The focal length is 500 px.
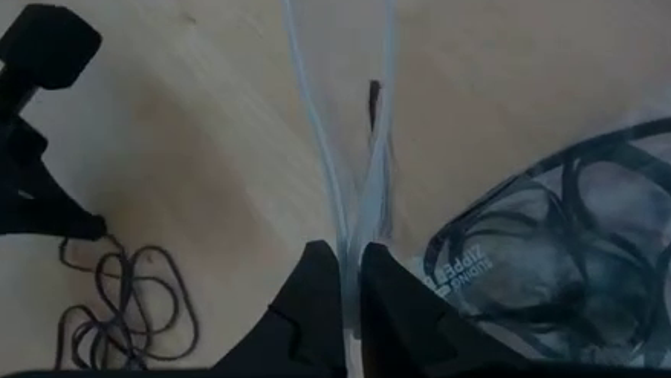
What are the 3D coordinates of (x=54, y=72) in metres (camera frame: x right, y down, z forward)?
(-0.134, -0.055, 0.223)

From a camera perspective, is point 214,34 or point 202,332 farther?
point 214,34

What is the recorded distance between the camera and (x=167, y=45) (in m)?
0.304

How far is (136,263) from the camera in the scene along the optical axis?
28.8 centimetres

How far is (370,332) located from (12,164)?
17.9 centimetres

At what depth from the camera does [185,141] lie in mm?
291

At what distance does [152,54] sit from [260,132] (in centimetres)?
9.5

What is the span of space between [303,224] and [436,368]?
8.36 inches

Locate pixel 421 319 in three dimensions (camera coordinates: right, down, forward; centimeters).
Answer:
(1.2, 1.8, 7.0)

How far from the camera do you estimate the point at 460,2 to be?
0.870 feet

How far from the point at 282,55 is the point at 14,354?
253 mm

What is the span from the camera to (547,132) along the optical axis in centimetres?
24.7

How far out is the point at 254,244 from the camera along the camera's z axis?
0.273 meters

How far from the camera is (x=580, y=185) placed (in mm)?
213

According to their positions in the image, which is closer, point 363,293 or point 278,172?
point 363,293

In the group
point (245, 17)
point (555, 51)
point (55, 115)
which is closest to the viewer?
point (555, 51)

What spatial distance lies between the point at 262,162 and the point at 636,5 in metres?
0.200

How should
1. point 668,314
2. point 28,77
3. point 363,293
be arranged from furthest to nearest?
point 28,77 > point 668,314 > point 363,293

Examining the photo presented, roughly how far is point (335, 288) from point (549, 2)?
23.2cm

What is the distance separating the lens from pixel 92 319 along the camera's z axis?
0.945 ft

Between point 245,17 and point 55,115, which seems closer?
point 245,17

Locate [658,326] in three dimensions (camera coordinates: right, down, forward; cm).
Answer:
(12.0, 5.2, 19.7)

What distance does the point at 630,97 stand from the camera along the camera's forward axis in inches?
9.50
